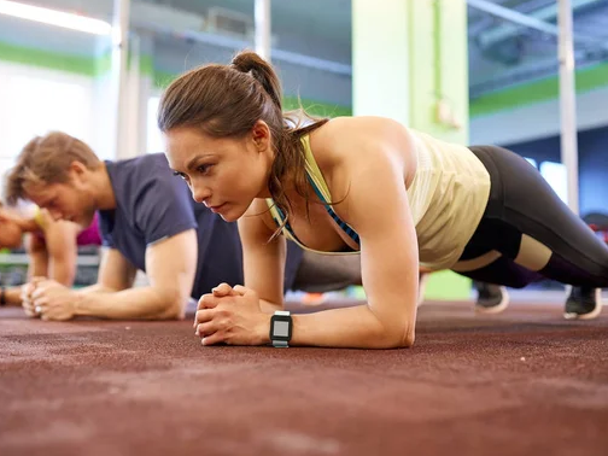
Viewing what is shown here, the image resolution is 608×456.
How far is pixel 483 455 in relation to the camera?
50cm

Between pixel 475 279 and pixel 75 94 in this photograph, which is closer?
pixel 475 279

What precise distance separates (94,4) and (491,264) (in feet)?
18.9

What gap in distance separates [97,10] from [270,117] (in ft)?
19.3

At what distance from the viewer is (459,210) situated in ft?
4.86

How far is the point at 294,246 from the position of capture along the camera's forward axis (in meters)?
2.27

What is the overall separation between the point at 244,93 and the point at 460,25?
12.6 ft

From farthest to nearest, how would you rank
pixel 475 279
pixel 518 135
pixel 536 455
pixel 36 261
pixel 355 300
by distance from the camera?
pixel 518 135, pixel 355 300, pixel 36 261, pixel 475 279, pixel 536 455

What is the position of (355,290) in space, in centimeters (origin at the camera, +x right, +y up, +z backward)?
(41, -50, -513)

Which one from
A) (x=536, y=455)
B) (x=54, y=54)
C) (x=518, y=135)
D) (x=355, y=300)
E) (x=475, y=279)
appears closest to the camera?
(x=536, y=455)

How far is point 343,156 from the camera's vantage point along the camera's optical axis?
1143mm

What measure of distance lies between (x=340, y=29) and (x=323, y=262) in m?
6.05

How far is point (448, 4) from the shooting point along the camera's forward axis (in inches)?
177

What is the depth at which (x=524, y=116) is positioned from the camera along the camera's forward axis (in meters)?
8.85

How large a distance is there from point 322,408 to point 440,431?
0.42 ft

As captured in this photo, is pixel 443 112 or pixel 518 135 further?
pixel 518 135

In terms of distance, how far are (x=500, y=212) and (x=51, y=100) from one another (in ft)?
22.7

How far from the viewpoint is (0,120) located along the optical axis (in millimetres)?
6978

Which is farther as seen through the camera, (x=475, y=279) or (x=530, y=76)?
(x=530, y=76)

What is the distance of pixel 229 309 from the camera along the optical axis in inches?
45.4

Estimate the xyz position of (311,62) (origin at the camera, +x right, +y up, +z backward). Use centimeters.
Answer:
(10, 210, -807)

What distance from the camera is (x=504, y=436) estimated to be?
554 millimetres

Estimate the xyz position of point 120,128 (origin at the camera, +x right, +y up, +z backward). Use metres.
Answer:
(-1.23, 0.66, -4.22)
